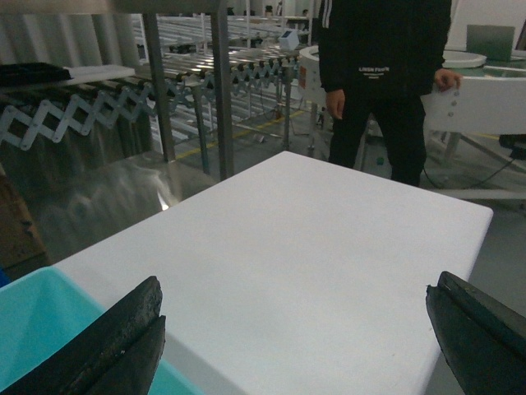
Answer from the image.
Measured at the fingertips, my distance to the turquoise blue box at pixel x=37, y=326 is 35.2cm.
